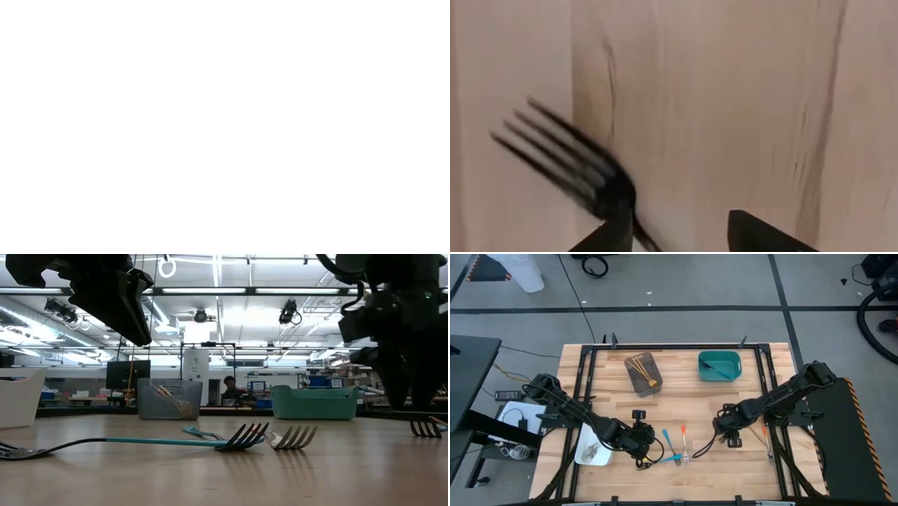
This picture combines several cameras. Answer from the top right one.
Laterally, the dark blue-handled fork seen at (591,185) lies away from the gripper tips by 3.3 centimeters left.
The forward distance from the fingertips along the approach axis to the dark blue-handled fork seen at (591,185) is 2.3 centimeters.
